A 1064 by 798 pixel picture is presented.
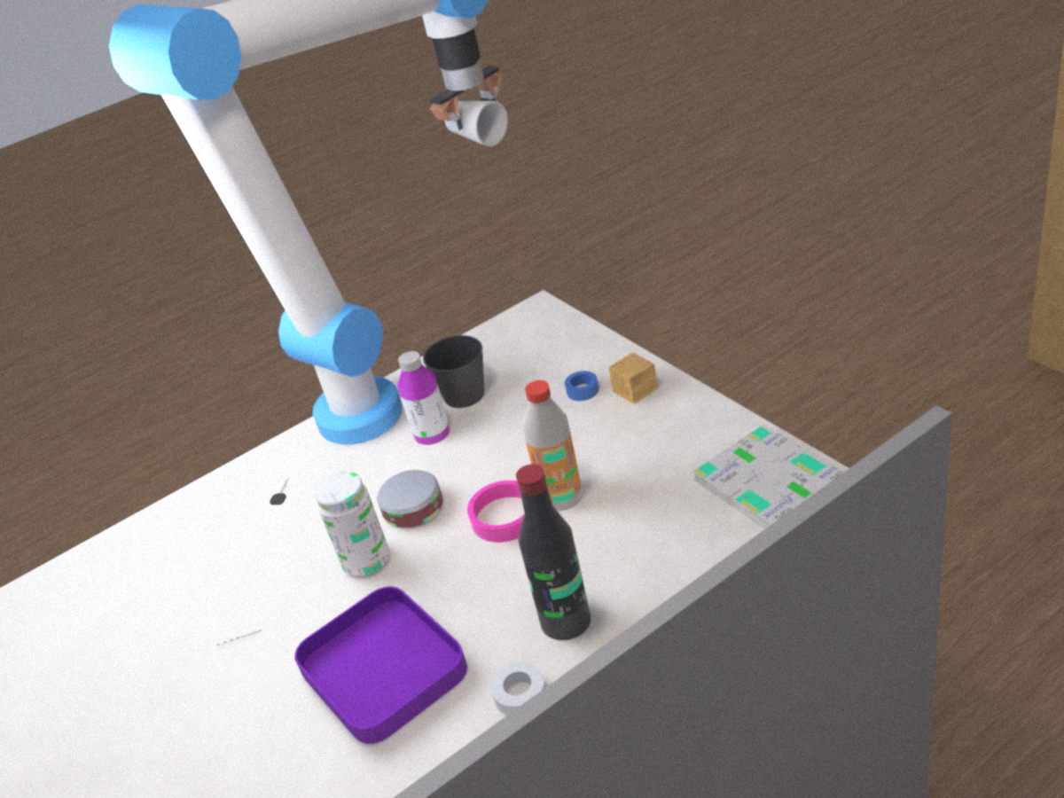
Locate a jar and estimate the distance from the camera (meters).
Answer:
(351, 523), 1.335 meters

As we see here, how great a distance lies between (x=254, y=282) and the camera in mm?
3693

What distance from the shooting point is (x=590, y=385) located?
5.226ft

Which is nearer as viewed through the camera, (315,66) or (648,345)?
(648,345)

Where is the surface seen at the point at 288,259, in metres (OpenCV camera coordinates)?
(-0.317, -0.182, 1.430)

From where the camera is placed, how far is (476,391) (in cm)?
162.6

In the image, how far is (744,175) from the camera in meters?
3.664

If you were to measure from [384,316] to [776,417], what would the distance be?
1.292 m

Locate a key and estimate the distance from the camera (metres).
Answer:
(279, 496), 1.547 metres

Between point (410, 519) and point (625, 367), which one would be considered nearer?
point (410, 519)

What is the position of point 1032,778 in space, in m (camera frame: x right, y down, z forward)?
(0.835, 0.633, 1.832)

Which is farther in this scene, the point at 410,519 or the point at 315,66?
the point at 315,66

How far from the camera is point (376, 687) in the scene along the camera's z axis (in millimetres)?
1246

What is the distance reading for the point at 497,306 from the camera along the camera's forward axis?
3.297 metres

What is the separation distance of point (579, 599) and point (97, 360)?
2.682 meters

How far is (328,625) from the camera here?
1304 millimetres

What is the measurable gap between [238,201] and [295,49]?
203 millimetres

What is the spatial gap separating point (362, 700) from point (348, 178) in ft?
10.648

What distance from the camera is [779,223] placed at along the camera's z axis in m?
3.377
